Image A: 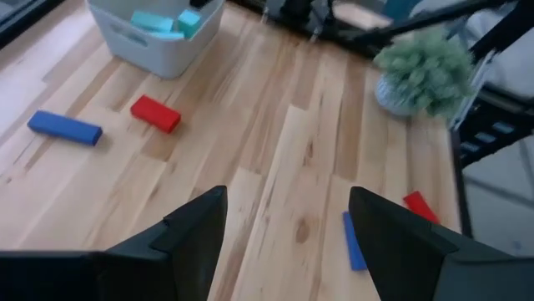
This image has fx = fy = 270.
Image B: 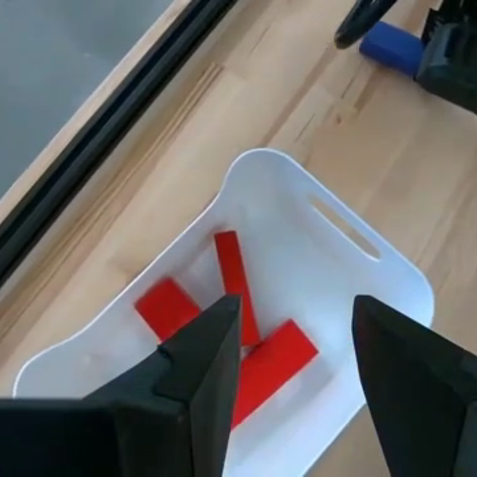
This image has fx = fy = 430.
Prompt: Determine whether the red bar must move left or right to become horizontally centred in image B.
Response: right

